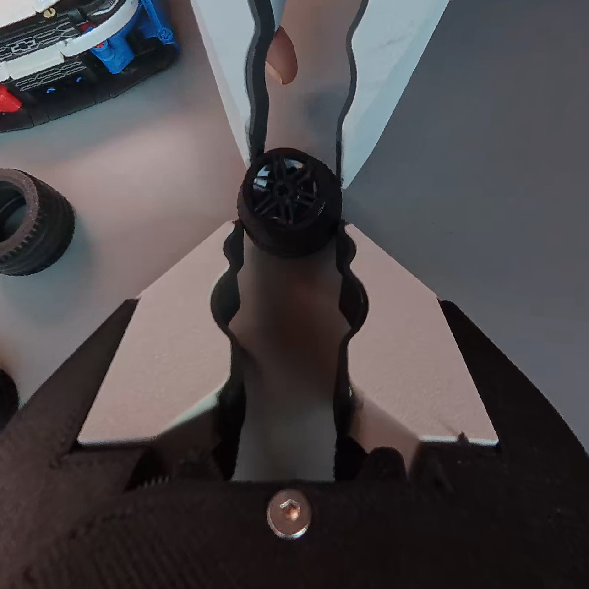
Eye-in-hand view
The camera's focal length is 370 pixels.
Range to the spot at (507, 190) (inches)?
5.9 inches
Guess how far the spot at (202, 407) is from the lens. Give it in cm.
7.0 centimeters
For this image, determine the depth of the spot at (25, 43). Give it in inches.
5.8 inches
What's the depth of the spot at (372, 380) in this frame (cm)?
7.5 centimeters
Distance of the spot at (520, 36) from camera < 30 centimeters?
yes
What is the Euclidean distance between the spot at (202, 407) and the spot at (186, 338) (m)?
0.019 meters
